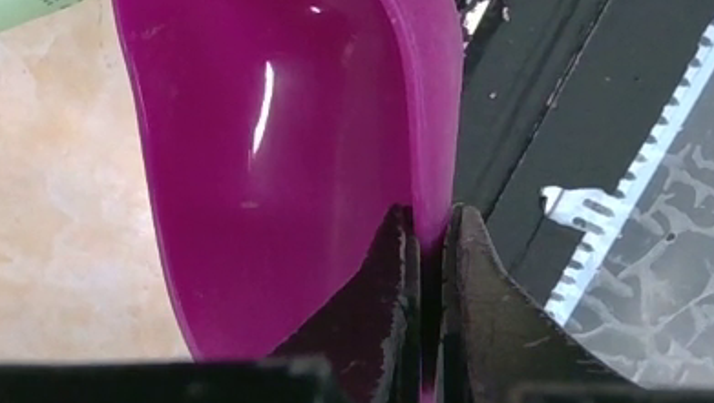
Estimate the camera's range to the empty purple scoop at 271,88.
157 millimetres
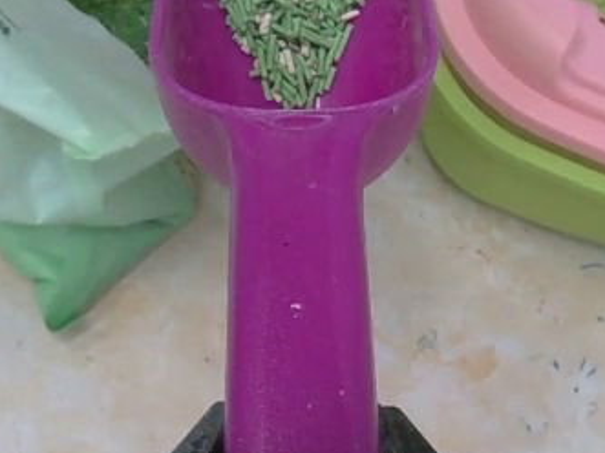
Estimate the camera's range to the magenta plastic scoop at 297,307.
119 millimetres
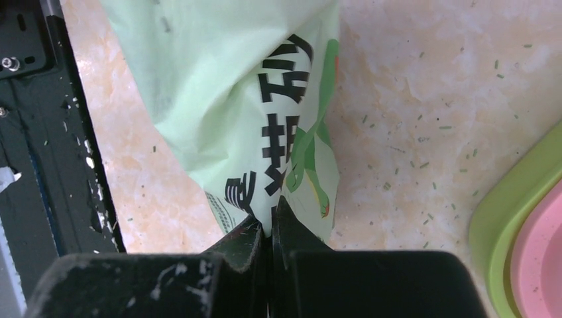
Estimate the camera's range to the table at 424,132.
258 millimetres
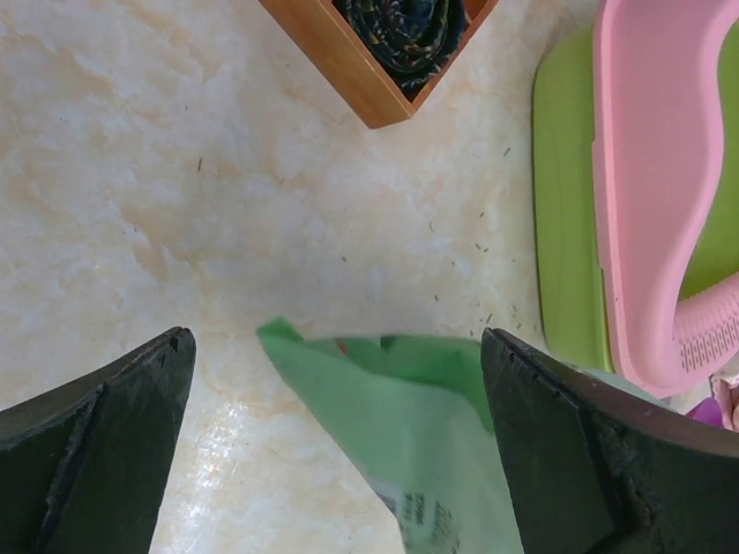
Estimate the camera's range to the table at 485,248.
450 millimetres
